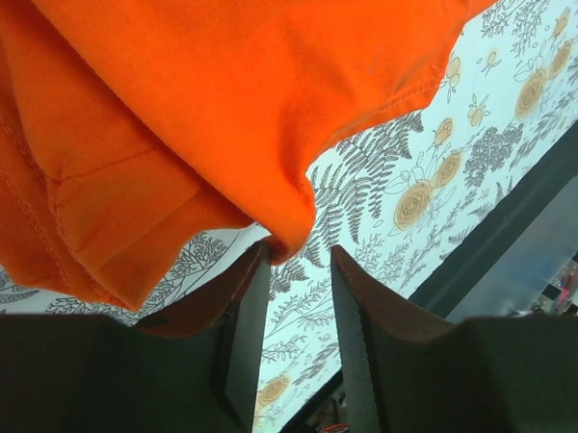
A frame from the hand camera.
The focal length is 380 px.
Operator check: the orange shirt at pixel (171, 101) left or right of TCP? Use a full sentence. The side of the gripper that the orange shirt at pixel (171, 101) is on is the left.
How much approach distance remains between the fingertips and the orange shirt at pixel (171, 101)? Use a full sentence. The orange shirt at pixel (171, 101) lies ahead of the gripper tips, along the gripper axis, by 0.6 inches.
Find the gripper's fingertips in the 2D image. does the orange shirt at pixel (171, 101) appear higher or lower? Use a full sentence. The orange shirt at pixel (171, 101) is higher in the 2D image.
